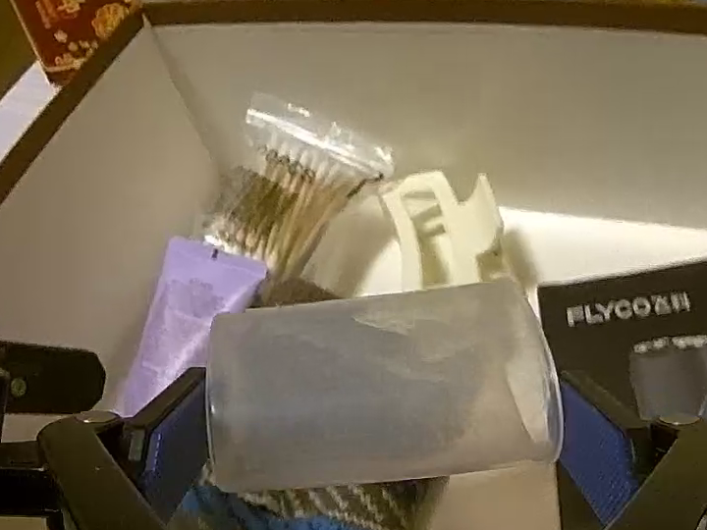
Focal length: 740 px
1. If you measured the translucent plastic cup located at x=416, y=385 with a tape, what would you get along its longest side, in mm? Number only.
64
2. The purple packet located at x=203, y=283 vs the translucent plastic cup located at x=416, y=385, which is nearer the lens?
translucent plastic cup
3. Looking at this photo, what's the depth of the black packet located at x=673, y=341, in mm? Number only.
226
